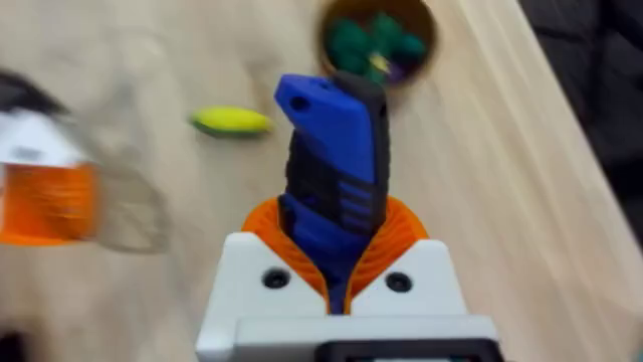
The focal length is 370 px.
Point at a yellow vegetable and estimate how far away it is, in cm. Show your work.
Position in the image: (231, 122)
Edge pixels: (190, 120), (271, 123)
Size in the image = √((271 − 190)² + (123 − 120)²) = 81 px
True size ≈ 9.6 cm
Depth = focal length × true size ÷ size in the image = 370 × 9.6 ÷ 81 = 43.9 cm
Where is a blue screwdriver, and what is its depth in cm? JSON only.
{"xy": [332, 172], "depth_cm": 14.8}
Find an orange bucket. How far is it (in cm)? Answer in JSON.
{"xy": [379, 40], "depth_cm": 46.2}
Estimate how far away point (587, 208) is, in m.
0.516
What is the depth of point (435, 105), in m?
0.507
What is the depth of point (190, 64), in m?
0.467
